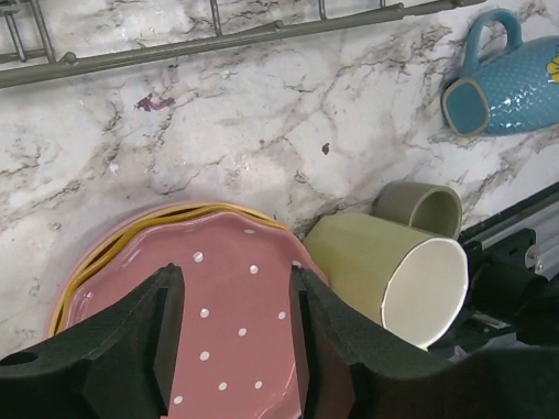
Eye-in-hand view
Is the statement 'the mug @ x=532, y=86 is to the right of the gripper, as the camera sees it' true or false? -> true
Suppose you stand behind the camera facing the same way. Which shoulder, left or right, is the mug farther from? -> left
